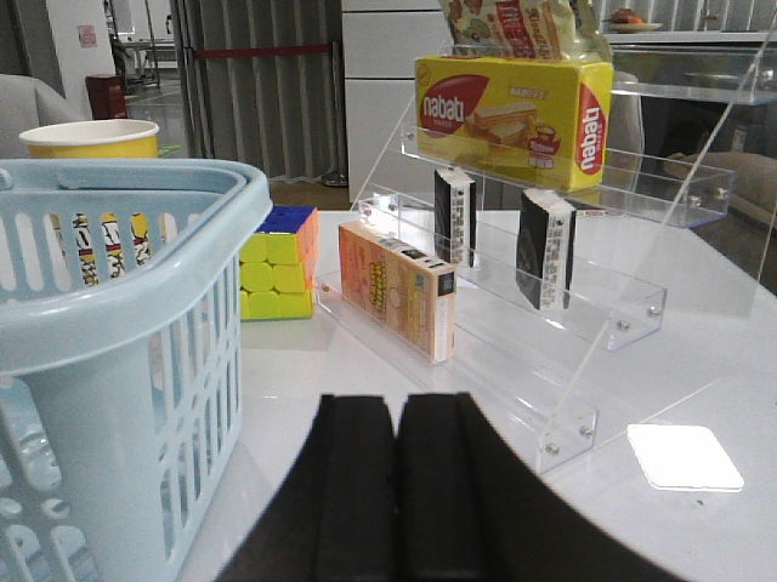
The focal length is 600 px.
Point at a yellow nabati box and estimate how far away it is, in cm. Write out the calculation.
Location: (510, 102)
Edges: (509, 177), (514, 59)
Size in the image = √((514 − 509)² + (177 − 59)²) = 118 px
Physical size ≈ 9.1 cm
Depth = focal length × physical size / size in the image = 600 × 9.1 / 118 = 46.3 cm
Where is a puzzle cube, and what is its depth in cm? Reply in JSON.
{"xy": [277, 260], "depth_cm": 55.1}
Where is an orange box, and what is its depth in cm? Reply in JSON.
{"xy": [397, 290], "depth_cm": 51.2}
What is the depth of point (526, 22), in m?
0.485
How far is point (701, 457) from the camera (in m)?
0.394
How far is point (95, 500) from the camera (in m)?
0.241
